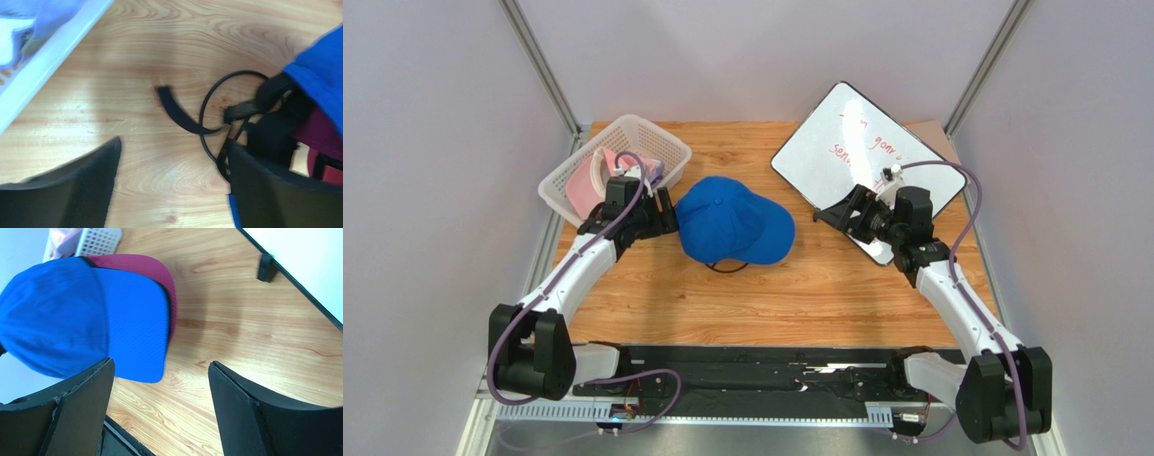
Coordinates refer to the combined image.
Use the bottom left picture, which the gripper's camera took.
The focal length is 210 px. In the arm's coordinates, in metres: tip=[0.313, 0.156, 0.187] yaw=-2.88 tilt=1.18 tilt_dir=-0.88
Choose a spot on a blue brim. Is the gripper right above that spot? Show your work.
Blue brim: pixel (136, 323)
Going straight down, the gripper lands at: (256, 363)
Error right in the image ≈ -0.084 m
Error up in the image ≈ 0.049 m
Image right, in the arm's axes = (cos(yaw), sin(yaw)) = (cos(-2.88), sin(-2.88)) = (-0.966, -0.259)
Image up, in the arm's axes = (-sin(yaw), cos(yaw)) = (0.259, -0.966)
Move = error right × image right + error up × image up = -0.084 × (-0.966, -0.259) + 0.049 × (0.259, -0.966) = (0.094, -0.026) m
Target = tip + move = (0.313, 0.156) + (0.094, -0.026) = (0.407, 0.130) m
Distance to move = √(0.094² + (-0.026)²) = 0.098 m
Lined up (within 0.02 m)? 0.098 ≥ 0.02, so no
